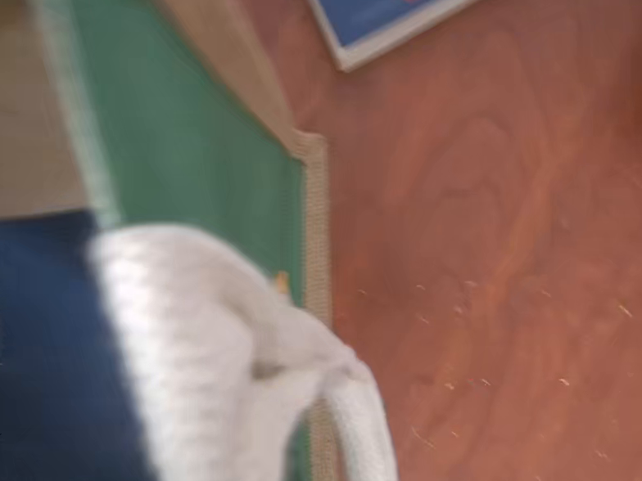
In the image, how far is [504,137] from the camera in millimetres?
279

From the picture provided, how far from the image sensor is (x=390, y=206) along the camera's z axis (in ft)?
0.920

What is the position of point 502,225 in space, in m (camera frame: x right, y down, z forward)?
(0.088, -0.005, 0.279)

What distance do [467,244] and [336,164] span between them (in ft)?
0.244

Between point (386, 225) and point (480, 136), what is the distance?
0.195 feet

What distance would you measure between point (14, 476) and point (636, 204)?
313 mm

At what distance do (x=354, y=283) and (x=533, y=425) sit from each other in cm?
11.2

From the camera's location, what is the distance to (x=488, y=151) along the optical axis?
0.917 ft

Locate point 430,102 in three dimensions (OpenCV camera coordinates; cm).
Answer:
(5.2, -6.1, 28.0)

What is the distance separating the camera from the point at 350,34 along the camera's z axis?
0.279 m

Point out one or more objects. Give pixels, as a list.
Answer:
- white rope handle (199, 418)

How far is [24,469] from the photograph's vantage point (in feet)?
0.753

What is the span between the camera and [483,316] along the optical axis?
0.278 m

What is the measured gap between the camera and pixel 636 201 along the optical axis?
0.909 feet

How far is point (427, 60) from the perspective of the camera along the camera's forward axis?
281 millimetres
